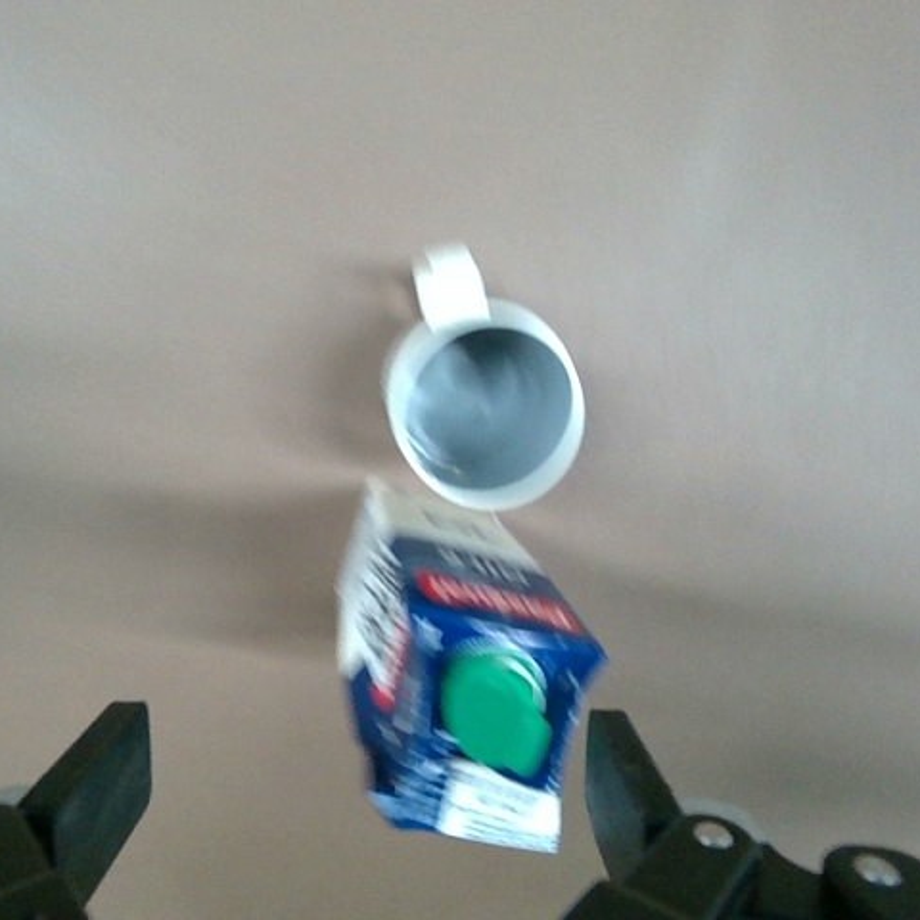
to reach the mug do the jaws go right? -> Yes
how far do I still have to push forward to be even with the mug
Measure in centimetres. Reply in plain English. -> Projected onto the approach axis, the distance from the fingertips to the mug comes to 25.6 cm.
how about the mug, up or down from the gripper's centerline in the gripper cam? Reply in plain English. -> In my own camera frame, to point at the mug I have to go up.
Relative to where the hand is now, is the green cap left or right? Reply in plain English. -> To center on the green cap, the arm must translate right.
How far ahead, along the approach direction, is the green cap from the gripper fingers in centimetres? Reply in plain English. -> The axial distance from the jaws to the green cap is 4.9 cm.
